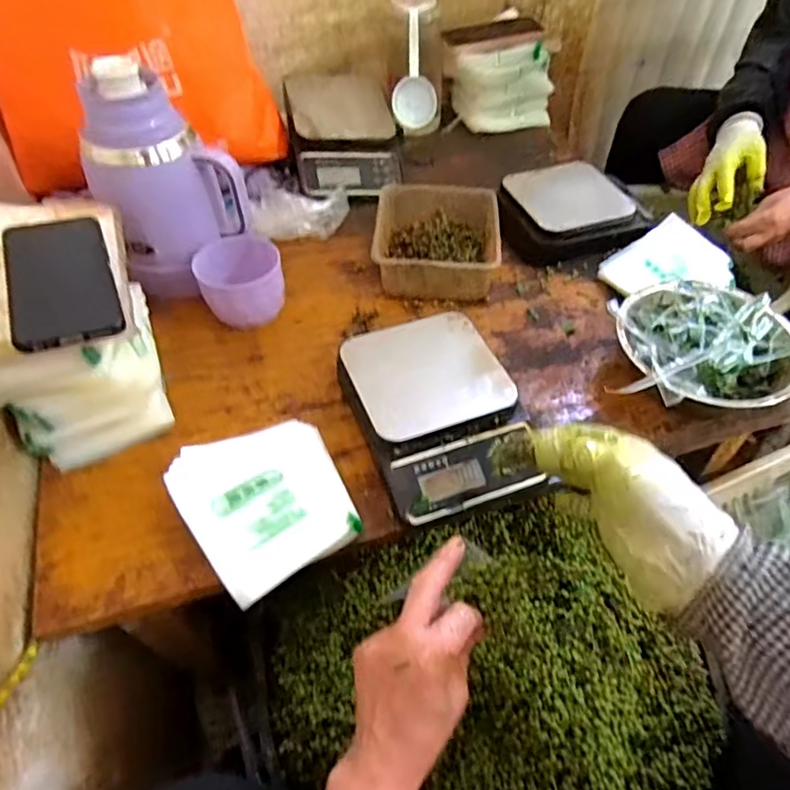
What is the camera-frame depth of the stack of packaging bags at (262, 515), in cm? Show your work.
Edge pixels: (184, 447), (272, 590)
Actual size across the line of sight: about 14.8 cm
Size in the image = sqrt((272 - 184)^2 + (590 - 447)^2) = 168 px
Focal length: about 570 px
Depth = focal length * actual size / size in the image = 570 * 14.8 / 168 = 50.2 cm
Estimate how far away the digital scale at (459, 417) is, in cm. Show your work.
Edge pixels: (402, 323), (477, 507)
Actual size across the line of sight: about 19.3 cm
Size in the image = sqrt((477 - 402)^2 + (507 - 323)^2) = 199 px
Depth = focal length * actual size / size in the image = 570 * 19.3 / 199 = 55.3 cm
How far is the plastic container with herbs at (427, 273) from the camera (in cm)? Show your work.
Edge pixels: (371, 246), (501, 246)
Actual size across the line of sight: about 16.7 cm
Size in the image = 501 - 371 = 130 px
Depth = focal length * actual size / size in the image = 570 * 16.7 / 130 = 73.2 cm
